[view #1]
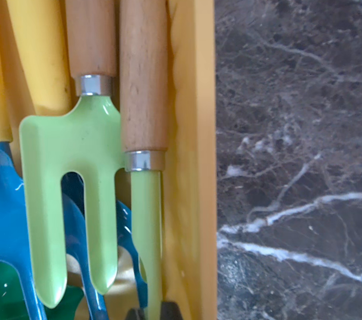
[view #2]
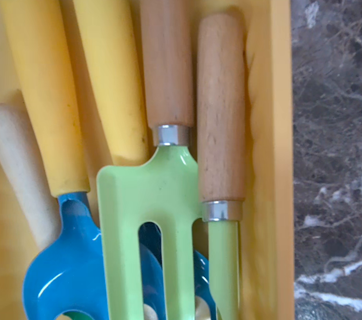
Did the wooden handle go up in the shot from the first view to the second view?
no
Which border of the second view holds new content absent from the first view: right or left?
left
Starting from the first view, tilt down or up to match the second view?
up
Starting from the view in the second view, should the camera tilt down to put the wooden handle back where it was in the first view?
yes
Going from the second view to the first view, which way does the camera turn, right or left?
right
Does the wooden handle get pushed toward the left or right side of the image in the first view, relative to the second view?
left
